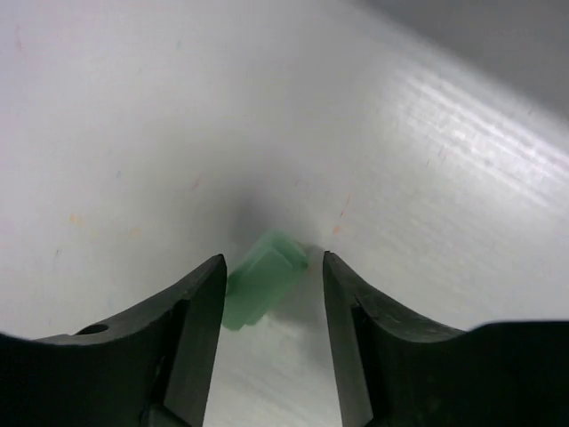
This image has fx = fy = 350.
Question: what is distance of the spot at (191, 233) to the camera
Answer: roughly 0.161 m

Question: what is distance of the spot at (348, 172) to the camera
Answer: roughly 0.148 m

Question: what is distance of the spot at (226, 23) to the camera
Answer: roughly 0.145 m

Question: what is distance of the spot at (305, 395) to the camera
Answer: roughly 0.166 m

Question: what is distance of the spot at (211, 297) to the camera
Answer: roughly 0.119 m

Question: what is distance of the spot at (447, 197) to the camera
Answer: roughly 0.145 m

